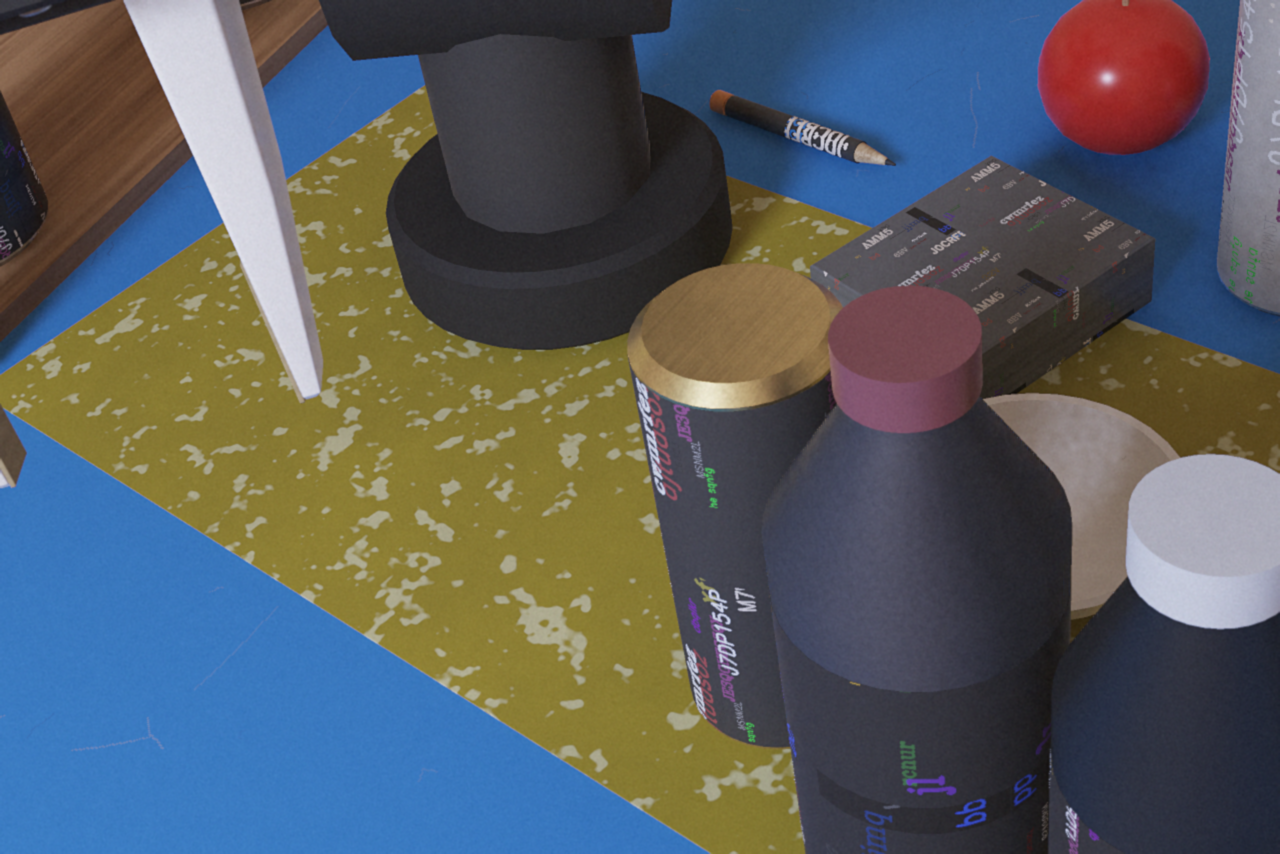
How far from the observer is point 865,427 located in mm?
361

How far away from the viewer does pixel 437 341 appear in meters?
0.659

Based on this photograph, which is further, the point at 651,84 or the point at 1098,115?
the point at 651,84

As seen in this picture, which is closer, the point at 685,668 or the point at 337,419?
the point at 685,668

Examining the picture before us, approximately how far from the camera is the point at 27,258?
28.41 inches

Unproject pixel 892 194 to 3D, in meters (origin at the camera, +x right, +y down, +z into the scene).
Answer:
(0.096, -0.088, 0.688)

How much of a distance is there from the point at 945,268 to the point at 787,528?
24.3cm

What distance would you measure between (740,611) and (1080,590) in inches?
4.72

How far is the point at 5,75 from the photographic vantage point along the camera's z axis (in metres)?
0.838

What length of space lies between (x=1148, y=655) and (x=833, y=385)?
0.081m

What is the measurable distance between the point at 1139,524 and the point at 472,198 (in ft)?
1.220

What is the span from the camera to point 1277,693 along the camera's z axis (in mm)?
322

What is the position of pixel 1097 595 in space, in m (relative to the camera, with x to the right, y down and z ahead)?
(0.131, 0.048, 0.519)

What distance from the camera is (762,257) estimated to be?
669mm

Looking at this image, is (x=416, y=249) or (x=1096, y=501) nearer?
(x=1096, y=501)

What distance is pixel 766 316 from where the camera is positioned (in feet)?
1.408

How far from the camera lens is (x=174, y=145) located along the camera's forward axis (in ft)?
2.527
